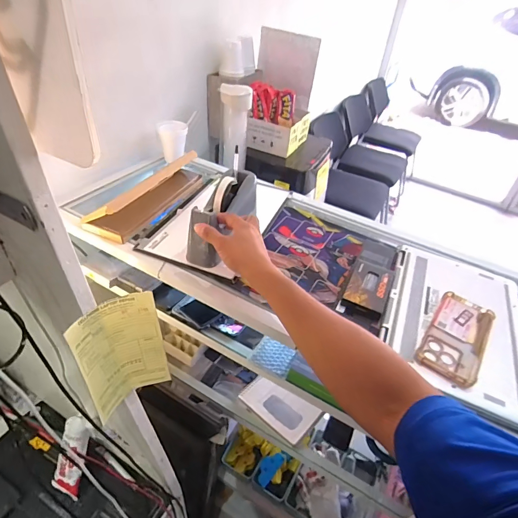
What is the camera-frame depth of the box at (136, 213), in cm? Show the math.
Opposite edges: (81, 226), (197, 155)
True span across the view ~ 28.8 cm
Span in the image = sqrt((197 - 81)**2 + (226 - 155)**2) = 136 px
Focal length ~ 350 px
Distance = focal length * true span / span in the image = 350 * 28.8 / 136 = 74.1 cm
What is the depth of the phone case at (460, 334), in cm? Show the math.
Opposite edges: (476, 304), (441, 376)
True span across the view ~ 12.1 cm
Span in the image = sqrt((476 - 441)**2 + (376 - 304)**2) = 80 px
Distance = focal length * true span / span in the image = 350 * 12.1 / 80 = 52.9 cm
